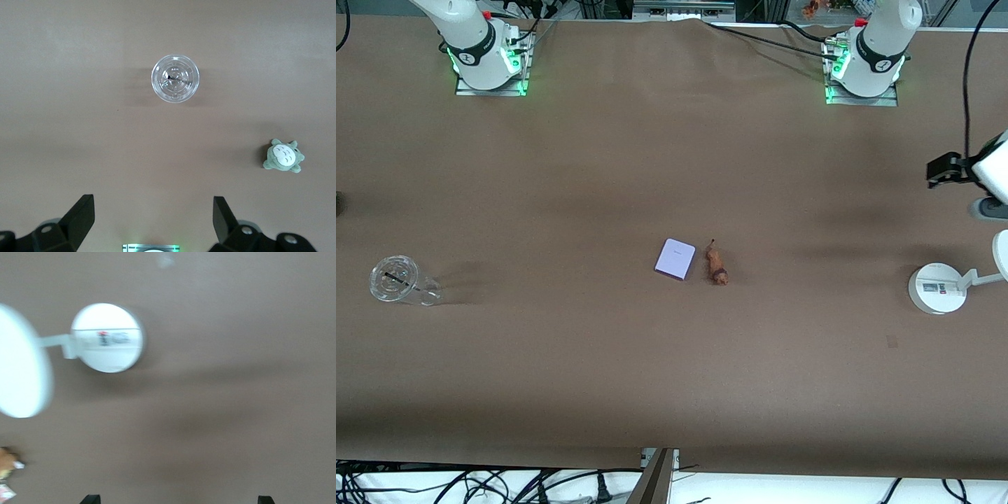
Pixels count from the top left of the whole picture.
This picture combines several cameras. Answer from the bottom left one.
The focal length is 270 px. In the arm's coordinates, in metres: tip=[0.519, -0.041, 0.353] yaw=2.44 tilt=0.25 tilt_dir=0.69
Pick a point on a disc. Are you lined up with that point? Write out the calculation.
Disc: at (9, 360)
Spot straight below the gripper: (199, 372)
Offset right in the picture: about -0.179 m
Offset up in the picture: about 0.069 m
Picture right, in the arm's axes = (cos(yaw), sin(yaw)) = (cos(2.44), sin(2.44)) = (-0.764, 0.645)
Picture up, in the arm's axes = (-sin(yaw), cos(yaw)) = (-0.645, -0.764)
Move = offset right * picture right + offset up * picture up = -0.179 * (-0.764, 0.645) + 0.069 * (-0.645, -0.764) = (0.092, -0.168) m
New position = tip + move = (0.519, -0.041) + (0.092, -0.168) = (0.611, -0.209) m
Length of the move = sqrt(0.092^2 + (-0.168)^2) = 0.192 m
Lined up (within 0.02 m)? 0.192 >= 0.02, so no
